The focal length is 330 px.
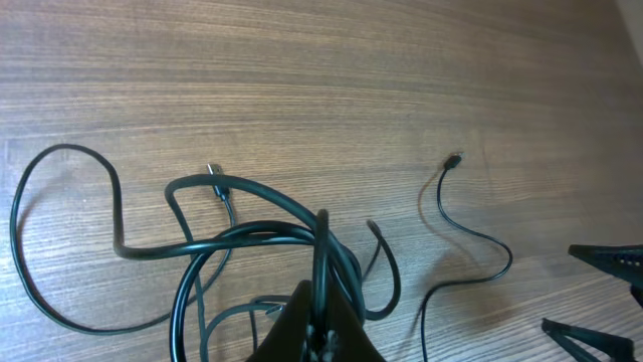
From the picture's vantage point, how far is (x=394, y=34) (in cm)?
41.0

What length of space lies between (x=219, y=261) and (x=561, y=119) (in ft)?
1.721

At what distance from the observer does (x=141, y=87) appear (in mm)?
288

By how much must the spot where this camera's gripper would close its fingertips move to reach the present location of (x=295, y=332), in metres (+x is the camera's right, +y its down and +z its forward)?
(-0.004, -0.004, -0.032)

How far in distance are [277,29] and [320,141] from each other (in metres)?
0.132

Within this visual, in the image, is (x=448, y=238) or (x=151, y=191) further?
(x=448, y=238)

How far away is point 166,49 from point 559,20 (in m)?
0.629

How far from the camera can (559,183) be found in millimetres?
453

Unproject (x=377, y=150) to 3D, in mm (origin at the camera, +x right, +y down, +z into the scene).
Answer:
(61, -35, 359)

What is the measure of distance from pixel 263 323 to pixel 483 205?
0.943ft

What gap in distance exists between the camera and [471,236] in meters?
0.376

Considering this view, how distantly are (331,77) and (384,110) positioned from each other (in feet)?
0.234

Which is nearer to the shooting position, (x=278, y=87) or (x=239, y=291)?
(x=239, y=291)

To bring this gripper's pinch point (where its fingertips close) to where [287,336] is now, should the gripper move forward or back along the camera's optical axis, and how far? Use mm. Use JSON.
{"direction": "back", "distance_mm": 33}

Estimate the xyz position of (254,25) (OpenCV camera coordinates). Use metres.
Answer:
(-0.071, -0.165, 0.343)

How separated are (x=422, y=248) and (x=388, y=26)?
0.276m

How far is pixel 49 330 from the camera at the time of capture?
227 mm

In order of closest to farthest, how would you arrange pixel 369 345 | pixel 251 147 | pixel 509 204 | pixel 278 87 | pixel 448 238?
pixel 369 345 → pixel 251 147 → pixel 278 87 → pixel 448 238 → pixel 509 204

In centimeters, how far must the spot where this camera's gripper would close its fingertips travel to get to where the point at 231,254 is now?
20.3

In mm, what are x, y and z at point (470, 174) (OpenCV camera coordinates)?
(182, -9, 399)

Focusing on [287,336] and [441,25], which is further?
[441,25]

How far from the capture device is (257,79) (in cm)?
32.9

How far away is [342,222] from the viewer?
1.063 ft

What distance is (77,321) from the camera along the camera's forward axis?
0.764 ft

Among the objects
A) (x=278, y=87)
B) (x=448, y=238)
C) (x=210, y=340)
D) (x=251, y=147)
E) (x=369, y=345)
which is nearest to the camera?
(x=369, y=345)

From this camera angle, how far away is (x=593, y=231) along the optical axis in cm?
45.4

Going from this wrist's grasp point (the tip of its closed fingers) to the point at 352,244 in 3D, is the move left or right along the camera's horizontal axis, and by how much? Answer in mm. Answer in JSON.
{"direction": "right", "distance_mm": 30}
